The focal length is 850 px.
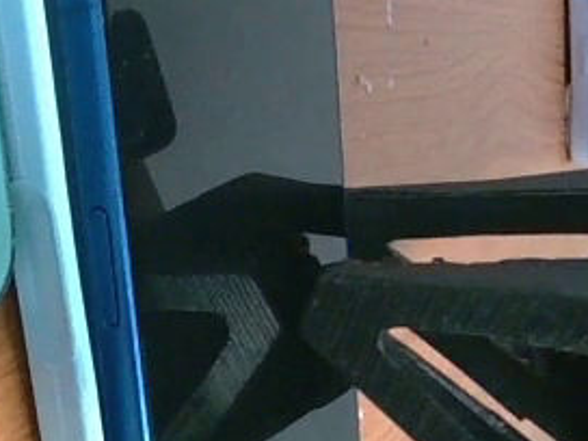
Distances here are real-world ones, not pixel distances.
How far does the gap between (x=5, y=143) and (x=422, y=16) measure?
190 millimetres

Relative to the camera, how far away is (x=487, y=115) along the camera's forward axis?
343mm

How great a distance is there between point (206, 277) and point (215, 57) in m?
0.035

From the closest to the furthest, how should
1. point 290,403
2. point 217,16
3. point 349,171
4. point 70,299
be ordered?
point 70,299 → point 217,16 → point 290,403 → point 349,171

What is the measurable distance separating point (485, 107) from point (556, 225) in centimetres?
16.8

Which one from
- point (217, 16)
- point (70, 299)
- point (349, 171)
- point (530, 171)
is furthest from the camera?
point (530, 171)

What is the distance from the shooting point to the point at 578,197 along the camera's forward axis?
0.587ft

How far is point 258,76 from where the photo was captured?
14.9cm

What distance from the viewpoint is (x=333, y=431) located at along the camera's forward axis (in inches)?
7.05

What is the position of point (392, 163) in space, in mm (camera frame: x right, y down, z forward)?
(27, -16, 256)

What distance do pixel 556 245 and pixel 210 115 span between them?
0.884 ft

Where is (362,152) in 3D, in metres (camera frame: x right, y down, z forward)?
(0.017, -0.018, 0.236)

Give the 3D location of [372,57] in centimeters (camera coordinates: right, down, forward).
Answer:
(2.1, -4.4, 24.1)

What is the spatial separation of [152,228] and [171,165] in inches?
0.41

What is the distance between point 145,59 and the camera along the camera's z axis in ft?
0.391

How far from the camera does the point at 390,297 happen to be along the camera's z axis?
14.9 cm

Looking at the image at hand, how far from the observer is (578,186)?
180 millimetres

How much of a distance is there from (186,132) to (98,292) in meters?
0.029

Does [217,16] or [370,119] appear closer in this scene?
[217,16]

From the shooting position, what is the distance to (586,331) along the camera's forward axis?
13.6cm

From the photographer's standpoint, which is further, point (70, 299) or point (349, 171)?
point (349, 171)

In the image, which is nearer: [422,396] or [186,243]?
[186,243]

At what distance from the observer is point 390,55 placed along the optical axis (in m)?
0.251
